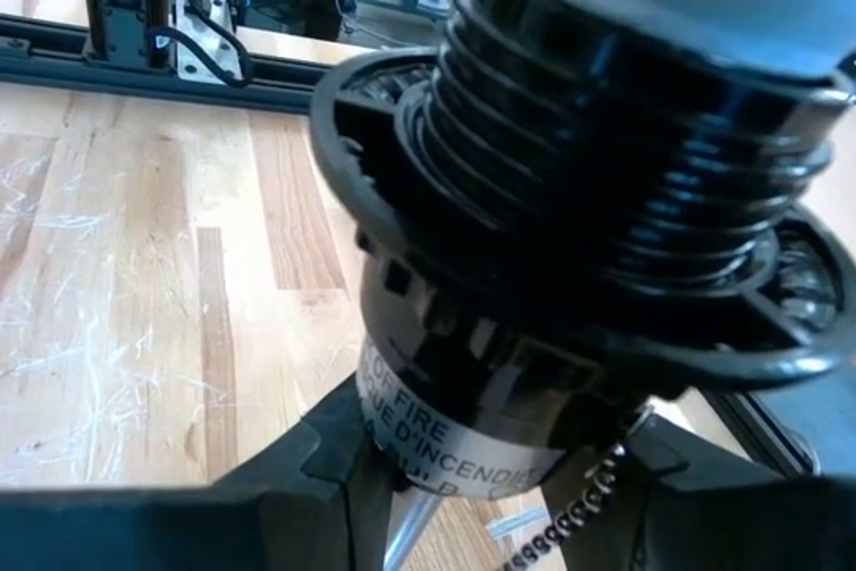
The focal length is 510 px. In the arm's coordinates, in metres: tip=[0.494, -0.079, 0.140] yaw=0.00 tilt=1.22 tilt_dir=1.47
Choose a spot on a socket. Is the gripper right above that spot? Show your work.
Socket: pixel (574, 206)
Going straight down, the gripper lands: below the image
Gap right in the image ≈ -0.010 m
Gap up in the image ≈ -0.026 m (as if seen from straight overhead; perspective puts the point's pixel above the landing spot)
Image right, in the arm's axes = (cos(yaw), sin(yaw)) = (cos(0.00), sin(0.00)) = (1.000, 0.000)
Image up, in the arm's axes = (-sin(yaw), cos(yaw)) = (0.000, 1.000)
Move = gap right * image right + gap up * image up = -0.010 * (1.000, 0.000) + (-0.026) * (0.000, 1.000) = (-0.010, -0.026) m
Goal = tip + move = (0.494, -0.079) + (-0.010, -0.026) = (0.484, -0.105) m
Distance to move = sqrt((-0.010)^2 + (-0.026)^2) = 0.028 m
Lined up (within 0.02 m)? 0.028 >= 0.02, so no
